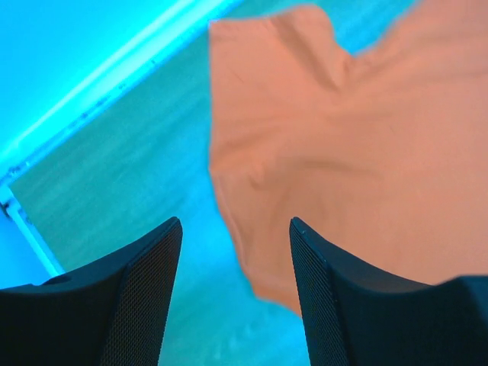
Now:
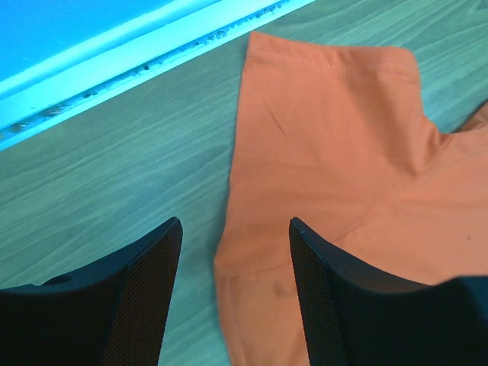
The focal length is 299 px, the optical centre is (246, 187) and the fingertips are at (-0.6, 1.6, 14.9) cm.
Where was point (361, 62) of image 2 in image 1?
[284, 22]
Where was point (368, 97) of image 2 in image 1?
[294, 44]
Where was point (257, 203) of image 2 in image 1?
[232, 130]
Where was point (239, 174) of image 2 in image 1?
[218, 114]
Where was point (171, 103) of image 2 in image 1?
[169, 79]
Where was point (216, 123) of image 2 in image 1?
[198, 85]
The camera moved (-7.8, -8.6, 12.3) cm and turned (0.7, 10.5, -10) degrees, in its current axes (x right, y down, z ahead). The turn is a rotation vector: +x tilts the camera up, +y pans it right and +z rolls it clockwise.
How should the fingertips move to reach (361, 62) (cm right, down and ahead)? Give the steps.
Same point in image 1: (284, 22)
Lens distortion: small
Without the rotation = (284, 22) rotated by (-0.7, -10.5, 10) degrees = (256, 33)
Disparity in x = 256 − 361 = -105 px
Pixels from centre = 256 − 246 = 10 px
Depth = (focal length × move right − pixels from centre × move ahead) ÷ disparity = (299 × (-7.8) − 10 × 12.3) ÷ (-105) = (-2332.2 − 123) ÷ (-105) = -2455.2 ÷ (-105) = 23.4 cm
Right of the camera ≈ 9.1 cm
Down from the camera ≈ -9.8 cm
From the fingertips = (right, down, depth) − fingertips = (9.1, -9.8, 23.4) − (-0.6, 1.6, 14.9) = (9.7, -11.4, 8.5) cm
If I closed now, would that point be between the fingertips? no
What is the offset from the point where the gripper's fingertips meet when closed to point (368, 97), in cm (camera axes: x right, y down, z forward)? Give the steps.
Same point in image 1: (294, 44)
Lens distortion: small
Without the rotation = (294, 44) rotated by (-0.7, -10.5, 10) degrees = (262, 57)
Disparity in x = 262 − 368 = -106 px
Pixels from centre = 262 − 246 = 16 px
Depth = (focal length × move right − pixels from centre × move ahead) ÷ disparity = (299 × (-7.8) − 16 × 12.3) ÷ (-106) = (-2332.2 − 196.8) ÷ (-106) = -2529 ÷ (-106) = 23.9 cm
Right of the camera = (x − centre x) × depth ÷ focal length = (368 − 246) × 23.9 ÷ 299 = 9.8 cm
Down from the camera = (y − centre y) × depth ÷ focal length = (97 − 187) × 23.9 ÷ 299 = -7.2 cm
From the fingertips = (right, down, depth) − fingertips = (9.8, -7.2, 23.9) − (-0.6, 1.6, 14.9) = (10.4, -8.8, 9.0) cm
If I closed now, would that point be between the fingertips? no
